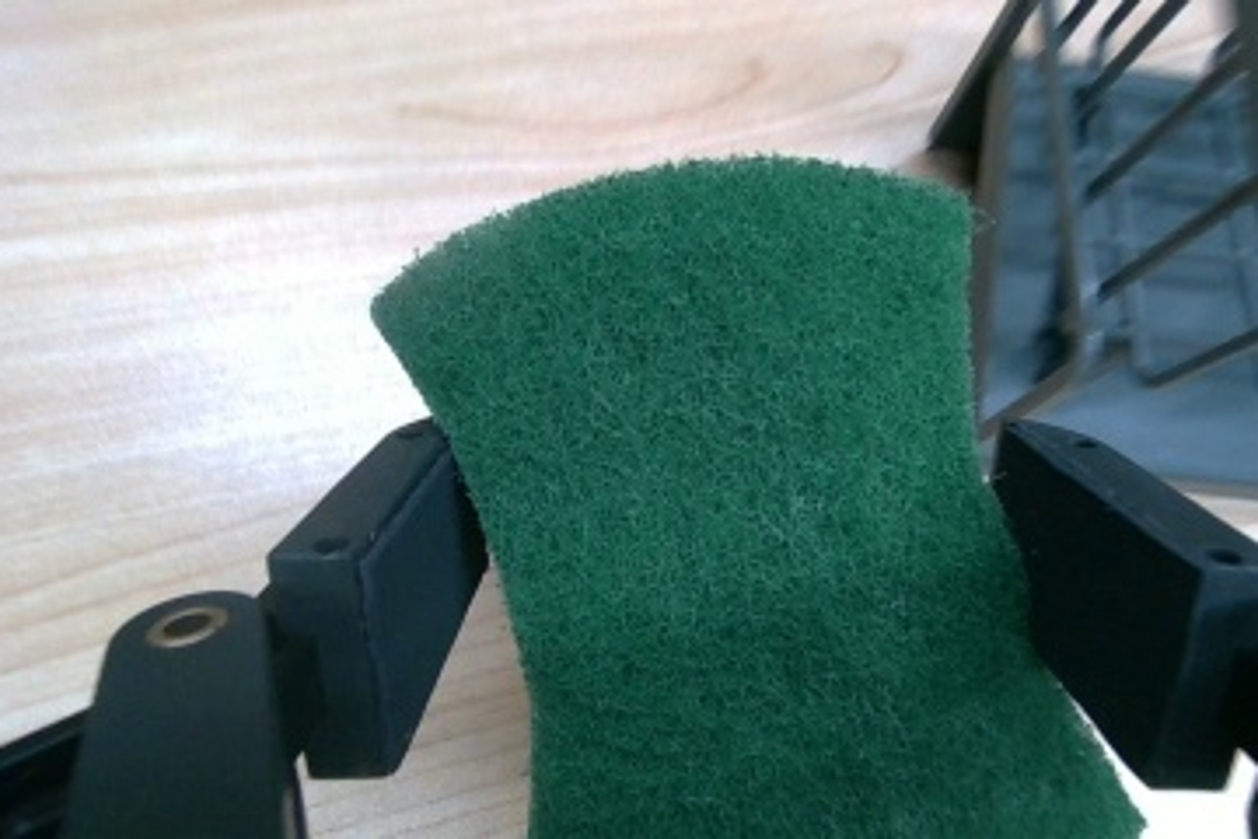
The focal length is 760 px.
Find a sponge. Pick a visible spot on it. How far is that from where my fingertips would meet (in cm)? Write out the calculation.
Where the fingertips would meet: pixel (725, 470), depth ≈ 11.4 cm
Sponge: pixel (679, 340), depth ≈ 7.6 cm
Ahead = object depth - fingertip depth = 7.6 - 11.4 = -3.8 cm
Right of the fingertips ≈ -0.8 cm
Down from the fingertips ≈ -1.5 cm
Distance = √(ahead² + right² + down²) = √((-3.8)² + (-0.8)² + (-1.5)²) = 4.2 cm
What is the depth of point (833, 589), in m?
0.077
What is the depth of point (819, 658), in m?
0.077
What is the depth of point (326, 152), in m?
0.190
